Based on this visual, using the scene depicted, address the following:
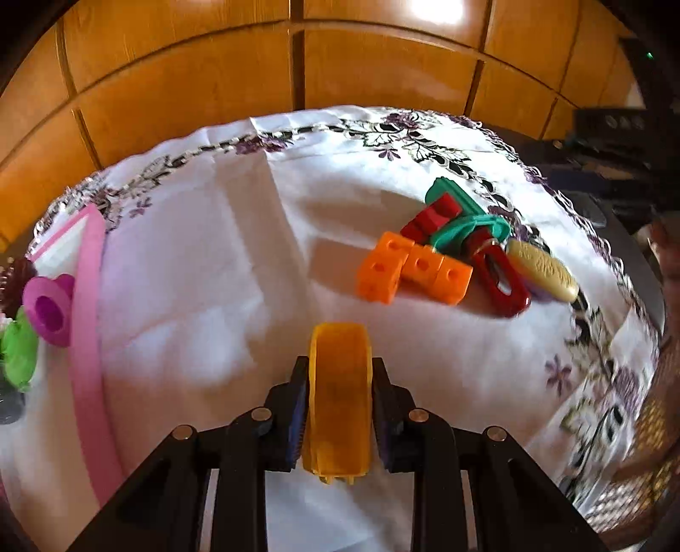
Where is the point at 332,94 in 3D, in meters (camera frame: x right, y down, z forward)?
(-0.009, -0.357, 0.359)

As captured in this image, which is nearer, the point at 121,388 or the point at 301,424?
the point at 301,424

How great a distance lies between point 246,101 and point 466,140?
356 millimetres

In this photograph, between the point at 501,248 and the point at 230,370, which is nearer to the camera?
the point at 230,370

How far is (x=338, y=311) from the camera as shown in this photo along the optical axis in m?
0.145

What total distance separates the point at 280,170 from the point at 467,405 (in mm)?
237

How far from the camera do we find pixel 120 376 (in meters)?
0.109

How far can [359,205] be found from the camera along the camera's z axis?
200 mm

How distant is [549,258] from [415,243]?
0.379 feet

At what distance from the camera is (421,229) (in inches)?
6.27

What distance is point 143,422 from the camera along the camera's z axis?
0.323 ft

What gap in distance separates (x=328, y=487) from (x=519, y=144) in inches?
23.76

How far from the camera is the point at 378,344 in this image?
0.448ft

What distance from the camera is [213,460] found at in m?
0.061

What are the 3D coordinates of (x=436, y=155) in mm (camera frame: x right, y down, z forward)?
(119, -170, 266)

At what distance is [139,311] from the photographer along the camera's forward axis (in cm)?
13.4

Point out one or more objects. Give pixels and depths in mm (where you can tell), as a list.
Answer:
- magenta ring (47,308)
- dark red link (502,283): 149 mm
- red block (434,217): 149 mm
- white embroidered tablecloth (204,263): 157 mm
- pink tray (87,323)
- gold oval tag (544,266): 146 mm

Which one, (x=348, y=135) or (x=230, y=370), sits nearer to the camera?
(x=230, y=370)
